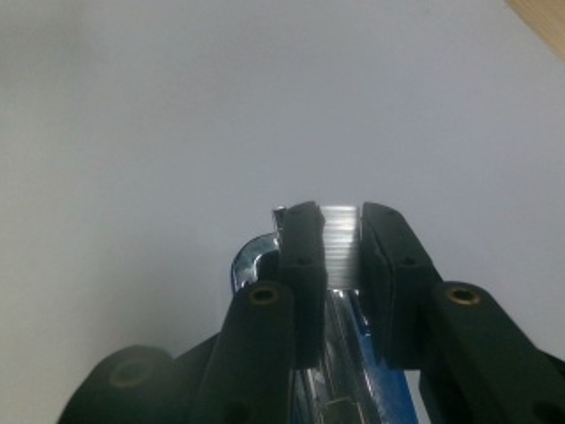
the spot at 203,131 distance from viewpoint (cm): 21.7
depth reading for the spot at 452,55 (cm): 23.7
farther target (the spot at 269,225, the silvery ridged staple strip at pixel 341,253): spot at 269,225
the silvery ridged staple strip at pixel 341,253 ↔ the spot at 452,55 distance (cm): 20.2
